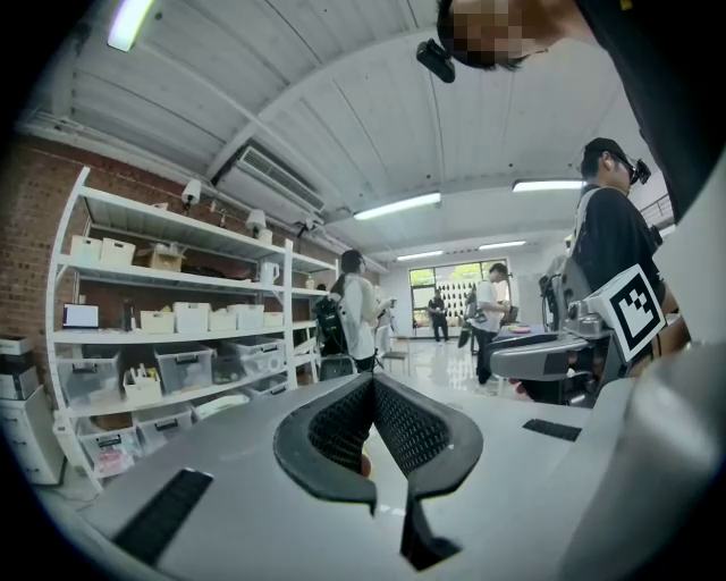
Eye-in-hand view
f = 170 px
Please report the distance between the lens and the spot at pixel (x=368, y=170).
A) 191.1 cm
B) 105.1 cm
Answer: A
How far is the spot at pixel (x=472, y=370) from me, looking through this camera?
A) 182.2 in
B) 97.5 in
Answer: B
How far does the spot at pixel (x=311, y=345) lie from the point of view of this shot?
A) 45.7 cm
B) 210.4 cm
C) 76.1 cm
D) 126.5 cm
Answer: B
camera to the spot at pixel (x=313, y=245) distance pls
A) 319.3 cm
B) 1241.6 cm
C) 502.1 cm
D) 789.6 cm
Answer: A
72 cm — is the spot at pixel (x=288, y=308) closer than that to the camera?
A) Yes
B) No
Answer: B
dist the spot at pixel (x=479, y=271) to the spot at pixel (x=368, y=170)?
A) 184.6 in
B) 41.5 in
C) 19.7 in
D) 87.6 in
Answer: A
